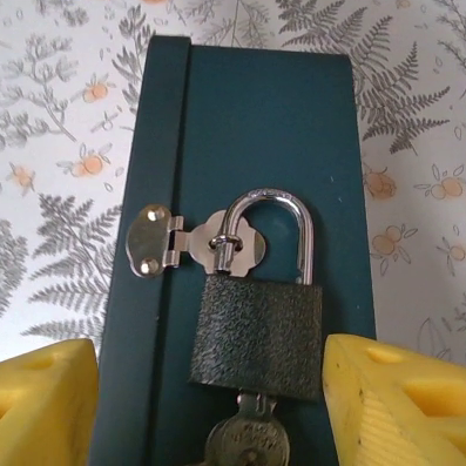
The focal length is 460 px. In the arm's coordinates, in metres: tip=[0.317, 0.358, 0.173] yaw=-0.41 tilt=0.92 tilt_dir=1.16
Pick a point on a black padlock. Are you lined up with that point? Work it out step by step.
Black padlock: at (257, 331)
Going straight down, the gripper lands at: (210, 368)
Error right in the picture ≈ 0.012 m
Error up in the picture ≈ 0.008 m
Picture right, in the arm's axes = (cos(yaw), sin(yaw)) = (cos(-0.41), sin(-0.41)) = (0.917, -0.399)
Picture up, in the arm's axes = (-sin(yaw), cos(yaw)) = (0.399, 0.917)
Move = error right × picture right + error up × picture up = 0.012 × (0.917, -0.399) + 0.008 × (0.399, 0.917) = (0.014, 0.003) m
New position = tip + move = (0.317, 0.358) + (0.014, 0.003) = (0.331, 0.361) m
Length of the move = √(0.014² + 0.003²) = 0.014 m
Lined up (within 0.02 m)? 0.014 < 0.02, so yes
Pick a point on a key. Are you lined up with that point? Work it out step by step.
Key: at (250, 445)
Going straight down, the gripper lands at: (210, 368)
Error right in the picture ≈ 0.008 m
Error up in the picture ≈ -0.017 m
Picture right, in the arm's axes = (cos(yaw), sin(yaw)) = (cos(-0.41), sin(-0.41)) = (0.917, -0.399)
Picture up, in the arm's axes = (-sin(yaw), cos(yaw)) = (0.399, 0.917)
Move = error right × picture right + error up × picture up = 0.008 × (0.917, -0.399) + (-0.017) × (0.399, 0.917) = (0.001, -0.019) m
New position = tip + move = (0.317, 0.358) + (0.001, -0.019) = (0.318, 0.339) m
Length of the move = √(0.001² + (-0.019)²) = 0.019 m
Lined up (within 0.02 m)? 0.019 < 0.02, so yes
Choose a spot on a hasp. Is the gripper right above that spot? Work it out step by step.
Hasp: at (167, 238)
Going straight down, the gripper lands at: (210, 368)
Error right in the picture ≈ -0.012 m
Error up in the picture ≈ 0.035 m
Picture right, in the arm's axes = (cos(yaw), sin(yaw)) = (cos(-0.41), sin(-0.41)) = (0.917, -0.399)
Picture up, in the arm's axes = (-sin(yaw), cos(yaw)) = (0.399, 0.917)
Move = error right × picture right + error up × picture up = -0.012 × (0.917, -0.399) + 0.035 × (0.399, 0.917) = (0.003, 0.037) m
New position = tip + move = (0.317, 0.358) + (0.003, 0.037) = (0.320, 0.395) m
Length of the move = √(0.003² + 0.037²) = 0.037 m
Lined up (within 0.02 m)? 0.037 ≥ 0.02, so no
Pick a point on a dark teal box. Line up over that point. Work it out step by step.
Dark teal box: at (238, 126)
Going straight down, the gripper lands at: (210, 368)
Error right in the picture ≈ 0.011 m
Error up in the picture ≈ 0.077 m
Picture right, in the arm's axes = (cos(yaw), sin(yaw)) = (cos(-0.41), sin(-0.41)) = (0.917, -0.399)
Picture up, in the arm's axes = (-sin(yaw), cos(yaw)) = (0.399, 0.917)
Move = error right × picture right + error up × picture up = 0.011 × (0.917, -0.399) + 0.077 × (0.399, 0.917) = (0.041, 0.066) m
New position = tip + move = (0.317, 0.358) + (0.041, 0.066) = (0.358, 0.424) m
Length of the move = √(0.041² + 0.066²) = 0.078 m
Lined up to begin with (within 0.02 m)? 0.078 ≥ 0.02, so no
